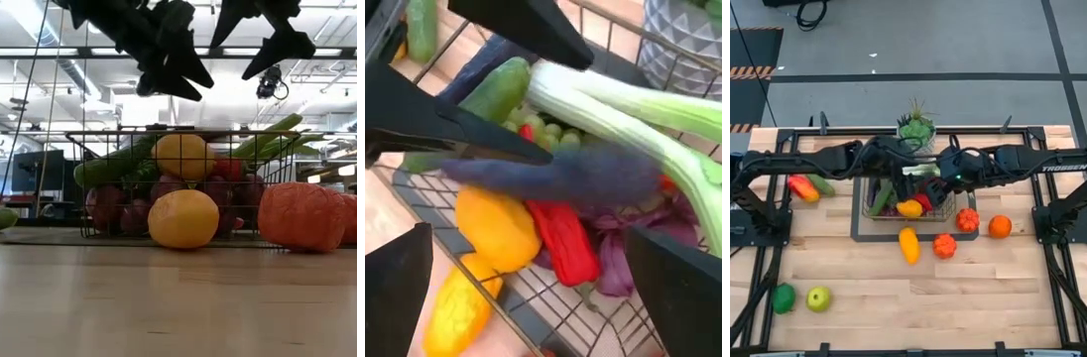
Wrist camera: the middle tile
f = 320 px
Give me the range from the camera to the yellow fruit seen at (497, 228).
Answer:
23.2 cm
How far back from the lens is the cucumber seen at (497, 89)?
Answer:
24.7 cm
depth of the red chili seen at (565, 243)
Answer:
23.6 cm
